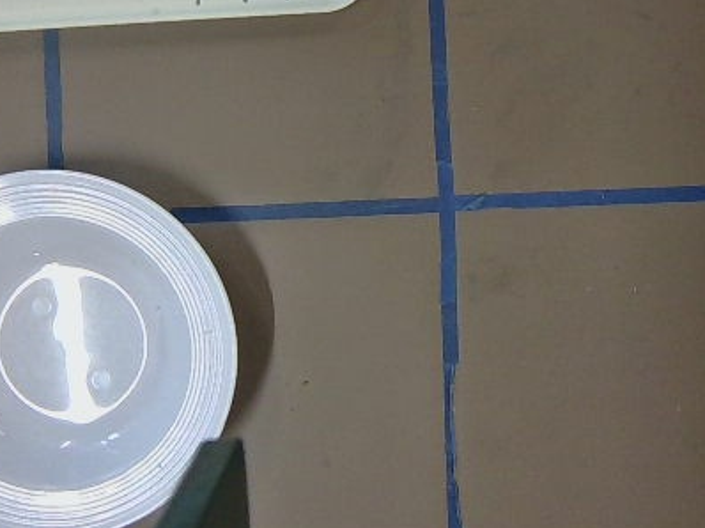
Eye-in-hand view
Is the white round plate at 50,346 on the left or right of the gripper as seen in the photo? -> left
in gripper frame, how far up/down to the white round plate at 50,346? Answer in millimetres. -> down 95 millimetres
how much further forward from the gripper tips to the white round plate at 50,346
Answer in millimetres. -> 351 millimetres
